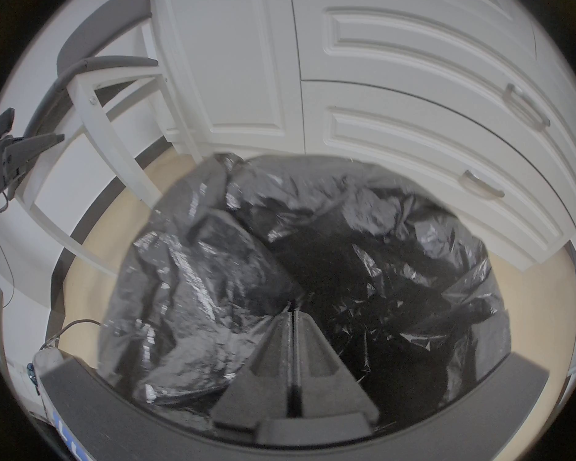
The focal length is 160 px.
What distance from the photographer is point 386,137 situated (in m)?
0.246

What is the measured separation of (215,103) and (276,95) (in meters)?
0.213

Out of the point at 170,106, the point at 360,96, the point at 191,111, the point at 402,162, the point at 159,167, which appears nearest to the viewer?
the point at 360,96

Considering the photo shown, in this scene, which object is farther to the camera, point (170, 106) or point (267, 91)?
point (170, 106)

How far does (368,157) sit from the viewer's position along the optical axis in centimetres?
30.0

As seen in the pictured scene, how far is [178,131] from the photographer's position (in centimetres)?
55.3

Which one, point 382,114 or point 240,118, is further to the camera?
point 240,118

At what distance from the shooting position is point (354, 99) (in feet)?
0.726

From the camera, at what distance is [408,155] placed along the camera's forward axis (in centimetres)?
24.6

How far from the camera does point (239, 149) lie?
0.487 m

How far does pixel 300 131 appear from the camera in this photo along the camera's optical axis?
333 millimetres

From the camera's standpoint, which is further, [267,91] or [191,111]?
[191,111]

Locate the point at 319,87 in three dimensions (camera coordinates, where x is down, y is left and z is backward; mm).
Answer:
(-266, -57, -232)

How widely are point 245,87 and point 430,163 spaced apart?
0.432 metres

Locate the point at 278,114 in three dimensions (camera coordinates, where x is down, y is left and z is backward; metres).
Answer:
(-0.268, 0.023, -0.321)

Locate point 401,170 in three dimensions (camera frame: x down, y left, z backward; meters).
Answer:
(-0.126, -0.235, -0.276)

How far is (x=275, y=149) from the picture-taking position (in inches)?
16.27

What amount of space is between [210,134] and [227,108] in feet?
0.521

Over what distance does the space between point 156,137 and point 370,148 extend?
1.153 m

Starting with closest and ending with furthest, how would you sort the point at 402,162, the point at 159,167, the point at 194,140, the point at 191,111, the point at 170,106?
the point at 402,162, the point at 170,106, the point at 191,111, the point at 194,140, the point at 159,167

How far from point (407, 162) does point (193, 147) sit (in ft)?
2.155

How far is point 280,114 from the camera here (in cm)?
32.0

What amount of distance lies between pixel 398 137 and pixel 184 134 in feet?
2.053
